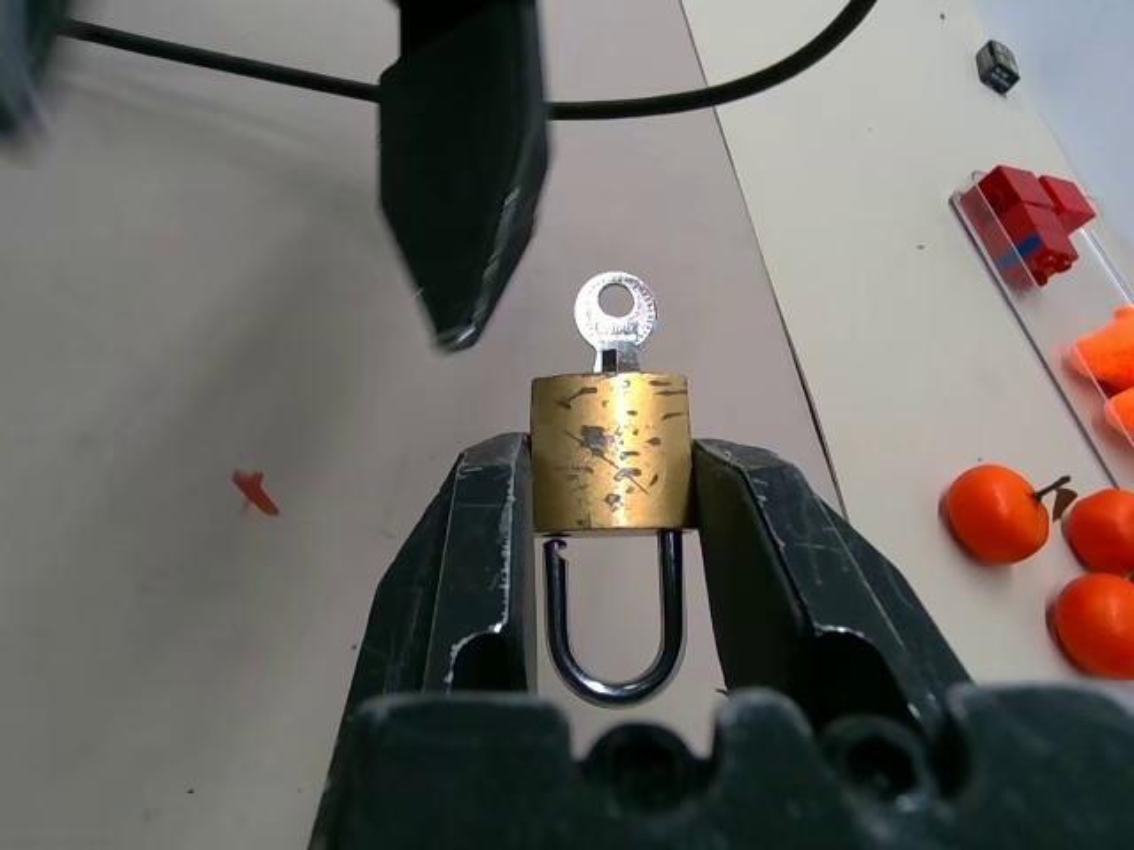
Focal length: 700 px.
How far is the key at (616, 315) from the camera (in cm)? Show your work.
Real span ≈ 1.3 cm
Edges: (580, 330), (654, 301)
Span in the image = √((654 − 580)² + (330 − 301)²) = 79 px
Depth = focal length × real span / span in the image = 700 × 1.3 / 79 = 11.5 cm
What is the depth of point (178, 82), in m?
0.237
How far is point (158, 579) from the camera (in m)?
0.168
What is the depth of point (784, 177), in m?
0.380
